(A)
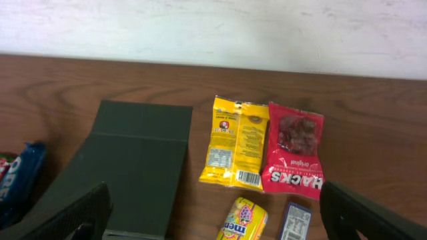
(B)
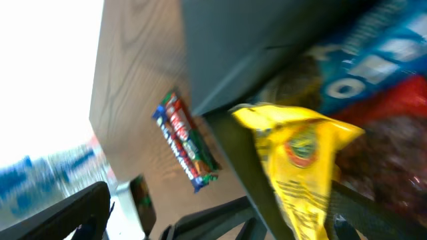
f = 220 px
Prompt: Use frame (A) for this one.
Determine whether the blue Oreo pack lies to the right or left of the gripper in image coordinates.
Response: left

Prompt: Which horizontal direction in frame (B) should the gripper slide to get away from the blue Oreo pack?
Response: left

